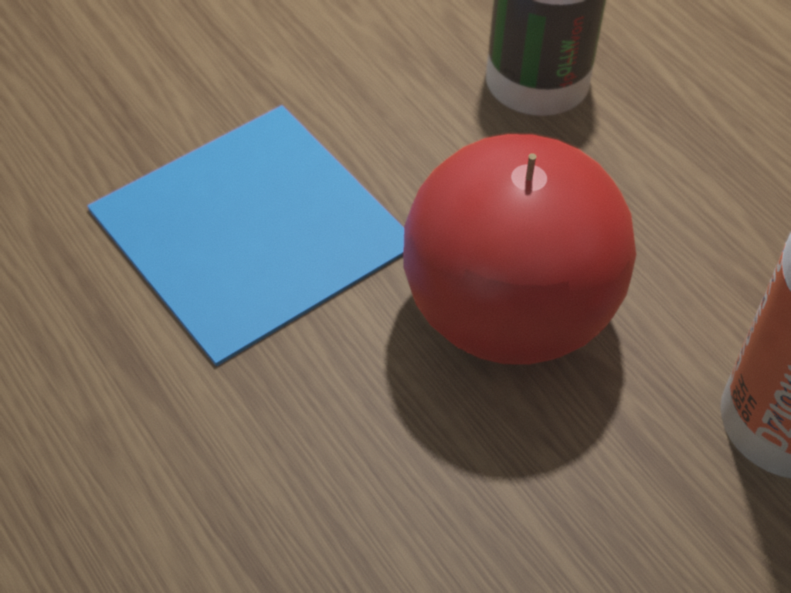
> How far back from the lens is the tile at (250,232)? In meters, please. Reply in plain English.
It's 0.493m away.
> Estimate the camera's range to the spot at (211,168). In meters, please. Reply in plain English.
0.513m.
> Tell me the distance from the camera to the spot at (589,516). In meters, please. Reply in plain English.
I'd say 0.426m.
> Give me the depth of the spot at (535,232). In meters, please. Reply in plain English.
Looks like 0.407m.
